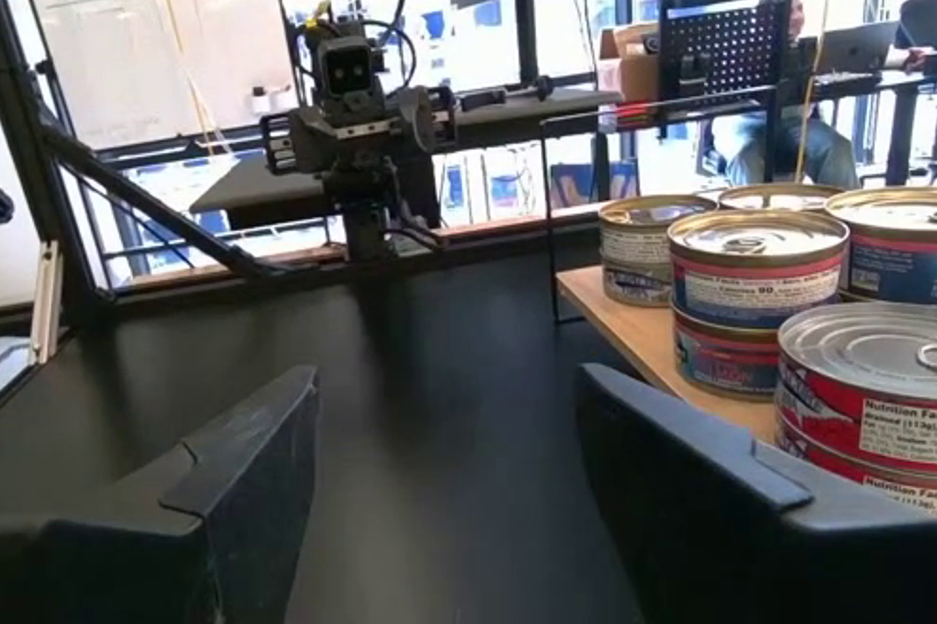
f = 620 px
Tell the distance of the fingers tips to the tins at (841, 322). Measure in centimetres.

24.2cm

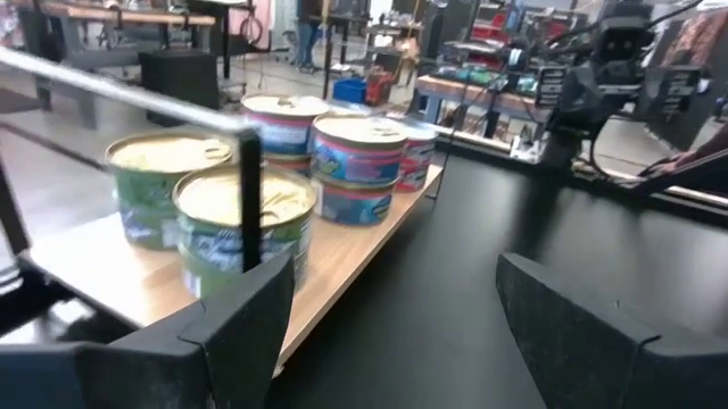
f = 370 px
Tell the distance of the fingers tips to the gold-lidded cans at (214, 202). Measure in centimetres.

15.5cm

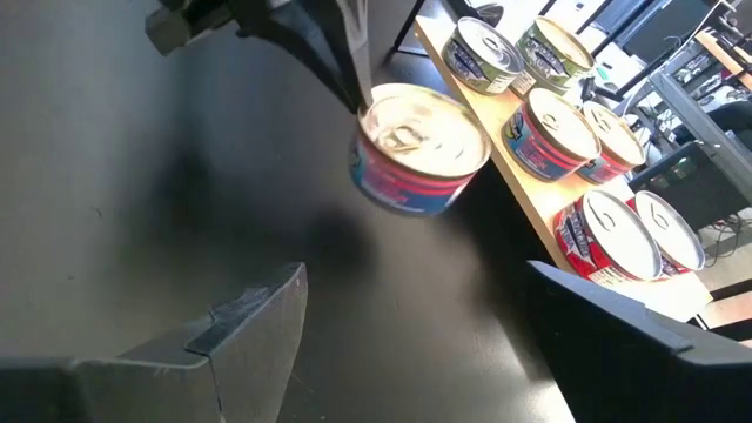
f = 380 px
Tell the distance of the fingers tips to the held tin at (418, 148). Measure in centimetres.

12.9cm

